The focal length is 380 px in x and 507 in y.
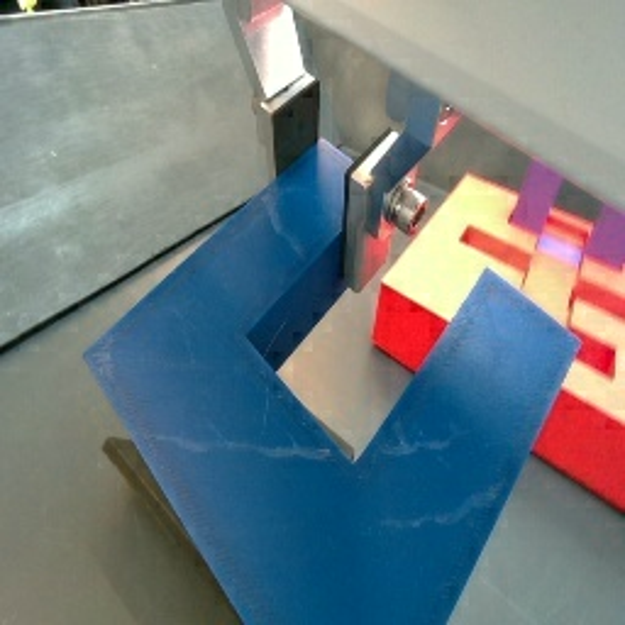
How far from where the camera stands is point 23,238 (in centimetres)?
32.2

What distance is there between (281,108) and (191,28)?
436 mm

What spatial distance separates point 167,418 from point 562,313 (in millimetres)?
336

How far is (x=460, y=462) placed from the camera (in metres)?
0.095

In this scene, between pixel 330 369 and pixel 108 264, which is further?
pixel 108 264

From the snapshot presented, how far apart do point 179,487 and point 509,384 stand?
0.090 metres

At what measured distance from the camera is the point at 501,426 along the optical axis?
99 millimetres

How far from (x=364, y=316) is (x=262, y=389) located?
0.274m

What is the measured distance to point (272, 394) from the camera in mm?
104

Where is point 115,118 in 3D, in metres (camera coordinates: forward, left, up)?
(0.395, 0.198, 0.152)

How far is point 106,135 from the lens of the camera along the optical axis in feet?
1.261

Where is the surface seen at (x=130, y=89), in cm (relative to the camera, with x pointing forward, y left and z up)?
(41.2, 19.1, 18.3)

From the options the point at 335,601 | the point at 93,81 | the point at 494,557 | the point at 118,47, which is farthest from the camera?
the point at 118,47

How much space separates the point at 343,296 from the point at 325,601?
0.309 m

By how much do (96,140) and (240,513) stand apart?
1.256ft

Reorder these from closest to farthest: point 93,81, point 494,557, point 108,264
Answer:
point 494,557 → point 108,264 → point 93,81

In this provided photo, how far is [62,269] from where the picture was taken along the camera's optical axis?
33.5 centimetres

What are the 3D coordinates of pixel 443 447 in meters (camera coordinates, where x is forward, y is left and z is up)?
(0.097, -0.035, -0.026)

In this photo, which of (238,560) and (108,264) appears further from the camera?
(108,264)

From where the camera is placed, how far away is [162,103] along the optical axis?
0.432 metres

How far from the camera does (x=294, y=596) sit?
3.30 inches

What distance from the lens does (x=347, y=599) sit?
0.083 m

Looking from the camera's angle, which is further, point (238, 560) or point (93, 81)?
point (93, 81)
